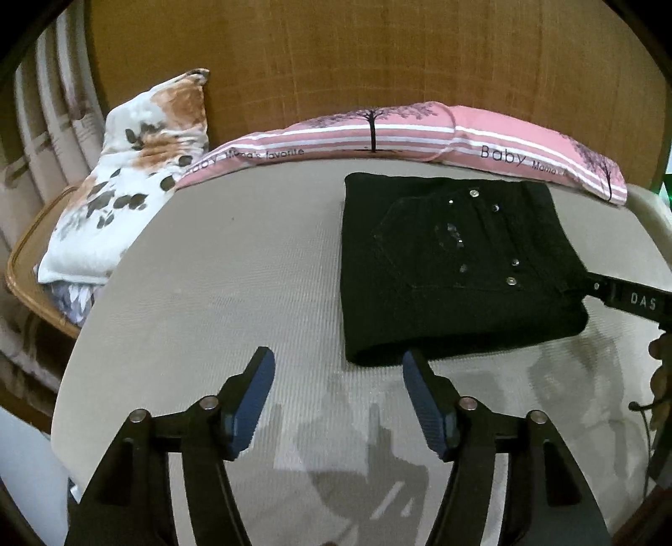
If I drew a straight line from point (x=122, y=242) to point (x=521, y=292), how long would it be? Give it in cm. Digits only.
Answer:
59
If I drew a straight line from point (x=187, y=133) to point (x=220, y=355), how long would it be? Give it in cm. Digits only.
Answer:
59
If I drew a straight line from point (x=444, y=350) to point (x=462, y=180), how long would it be? Give it in cm. Digits only.
Answer:
20
From the camera, how far is point (x=444, y=350)? Give it in cm. Digits only.
Answer:
19
distance camera point (x=220, y=355)
Give it in cm. Digits only.
Answer:
21
Tell me the distance from the viewpoint to point (x=490, y=106). Give it in cm. Digits only.
Answer:
42
From the camera's point of view, is point (x=187, y=133) or point (x=521, y=292) farther away?
Answer:
point (x=187, y=133)
What is the depth separation between point (x=462, y=180) and point (x=122, y=242), the farther of the two? Give it in cm. Digits only.
Answer:
10
